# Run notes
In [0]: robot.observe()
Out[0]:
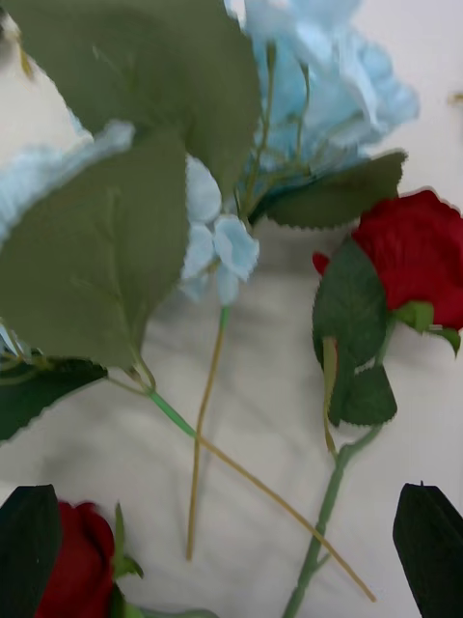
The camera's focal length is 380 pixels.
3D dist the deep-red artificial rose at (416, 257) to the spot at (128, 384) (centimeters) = 17.3
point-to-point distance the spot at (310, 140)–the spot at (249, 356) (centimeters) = 12.6
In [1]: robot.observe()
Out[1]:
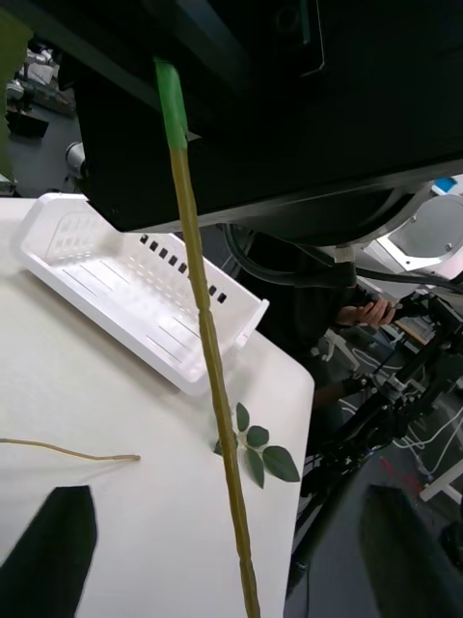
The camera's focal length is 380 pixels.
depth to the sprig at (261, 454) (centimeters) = 54.7
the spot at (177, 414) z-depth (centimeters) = 52.0
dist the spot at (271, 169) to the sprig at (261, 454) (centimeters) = 52.2
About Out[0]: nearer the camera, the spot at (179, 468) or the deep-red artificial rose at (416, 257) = deep-red artificial rose at (416, 257)
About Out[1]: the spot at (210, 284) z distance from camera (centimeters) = 75.7
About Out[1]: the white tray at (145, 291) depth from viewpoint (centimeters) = 73.1
